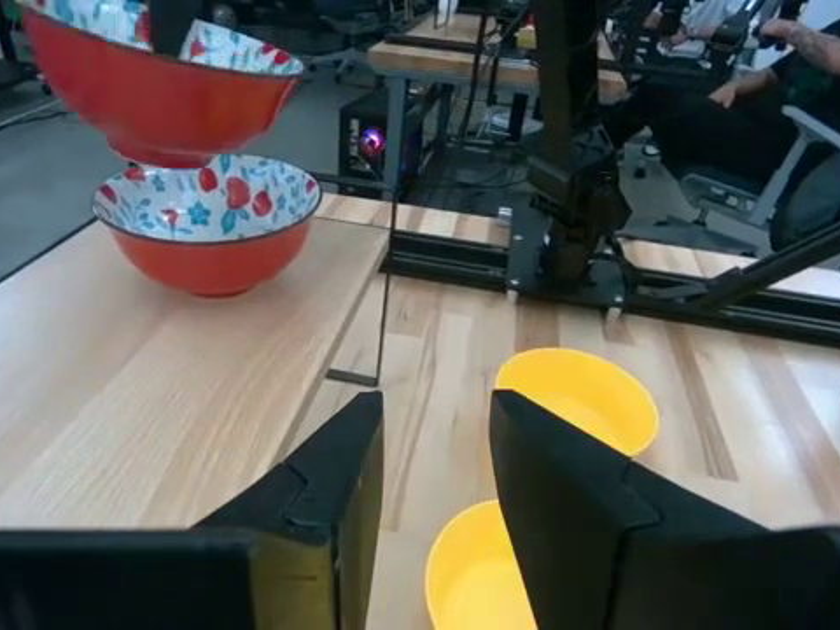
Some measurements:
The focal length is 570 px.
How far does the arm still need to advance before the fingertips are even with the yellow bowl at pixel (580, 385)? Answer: 32.7 cm.
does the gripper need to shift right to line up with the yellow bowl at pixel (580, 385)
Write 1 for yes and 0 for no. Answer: 1
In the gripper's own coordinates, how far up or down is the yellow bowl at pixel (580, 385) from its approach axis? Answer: 15.6 cm down.
